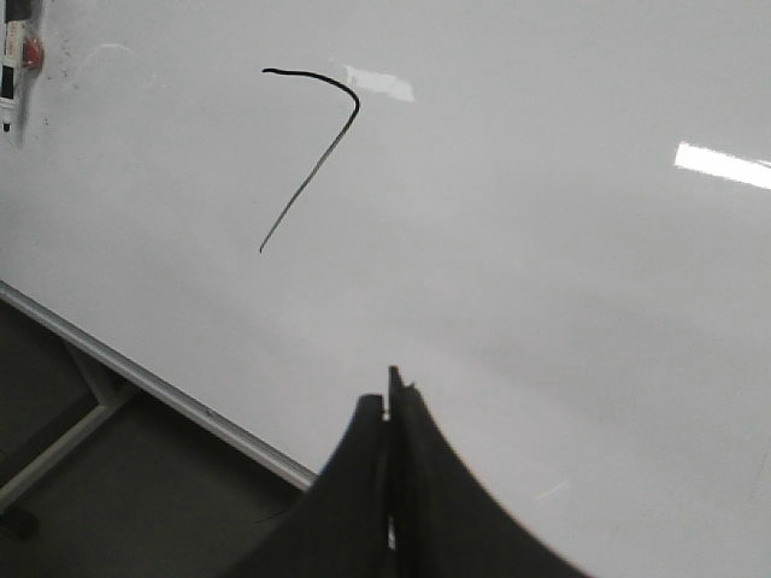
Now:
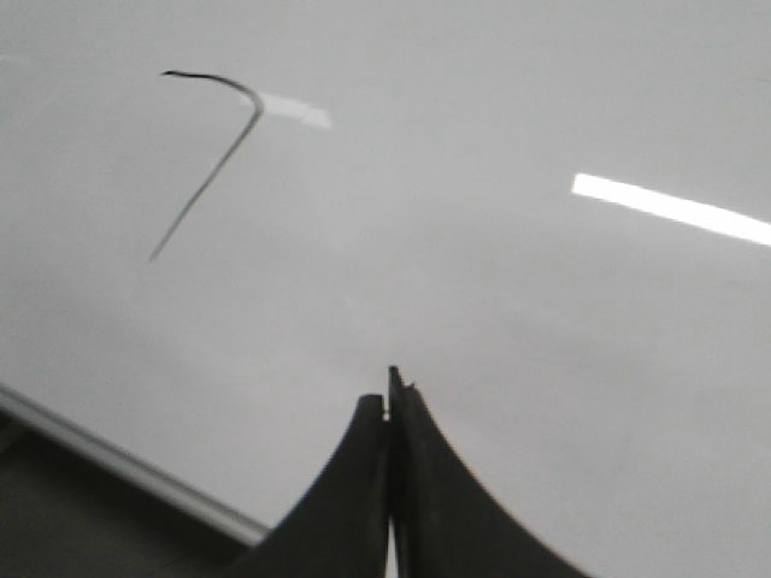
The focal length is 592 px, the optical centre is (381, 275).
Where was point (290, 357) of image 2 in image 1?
[390, 350]
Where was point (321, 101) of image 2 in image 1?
[421, 95]
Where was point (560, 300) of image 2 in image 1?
[677, 303]
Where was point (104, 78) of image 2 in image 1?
[211, 77]
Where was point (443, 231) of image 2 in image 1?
[549, 229]
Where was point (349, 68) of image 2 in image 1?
[452, 60]
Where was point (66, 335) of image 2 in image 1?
[181, 320]
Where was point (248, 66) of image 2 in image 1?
[349, 61]
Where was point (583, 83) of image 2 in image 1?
[710, 70]
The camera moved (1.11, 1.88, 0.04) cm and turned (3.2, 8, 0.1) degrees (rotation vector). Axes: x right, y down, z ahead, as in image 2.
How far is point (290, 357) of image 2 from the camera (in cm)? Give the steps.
Match in image 1: (390, 350)
Lens distortion: small
Without the rotation = (390, 350) rotated by (-3.2, -8, -0.1) degrees = (307, 385)
Disparity in y = 385 - 357 = 28 px
Pixels from centre = 385 - 275 = 110 px
Depth = (focal length * move down - pixels from centre * move ahead) / disparity = (592 * 1.88 - 110 * 0.04) / 28 = (1112.96 - 4.4) / 28 = 1108.56 / 28 = 39.6 cm
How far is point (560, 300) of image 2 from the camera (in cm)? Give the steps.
Match in image 1: (677, 303)
Lens distortion: small
Without the rotation = (677, 303) rotated by (-3.2, -8, -0.1) degrees = (581, 333)
Disparity in y = 333 - 300 = 33 px
Pixels from centre = 333 - 275 = 58 px
Depth = (focal length * move down - pixels from centre * move ahead) / disparity = (592 * 1.88 - 58 * 0.04) / 33 = (1112.96 - 2.32) / 33 = 1110.64 / 33 = 33.7 cm
